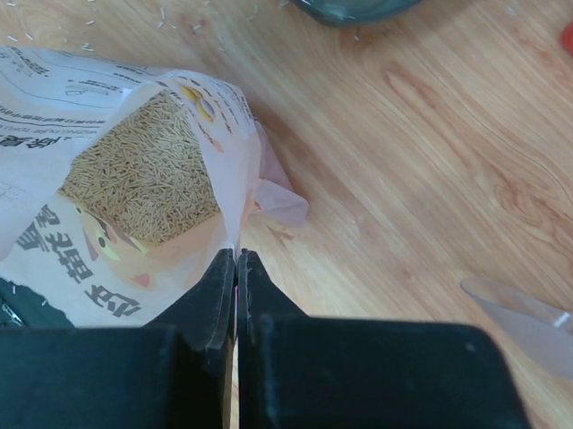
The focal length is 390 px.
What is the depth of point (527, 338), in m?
0.317
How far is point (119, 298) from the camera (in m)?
0.179
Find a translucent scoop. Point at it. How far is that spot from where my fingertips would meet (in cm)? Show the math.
Where the fingertips would meet: pixel (219, 259), depth ≈ 14.9 cm
Translucent scoop: pixel (567, 340), depth ≈ 31.0 cm
Ahead = object depth - fingertip depth = 31.0 - 14.9 = 16.1 cm
Right of the fingertips ≈ 27.7 cm
Down from the fingertips ≈ 8.6 cm
Straight-line distance = √(ahead² + right² + down²) = √(16.1² + 27.7² + 8.6²) = 33.2 cm
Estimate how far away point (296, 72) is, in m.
0.317
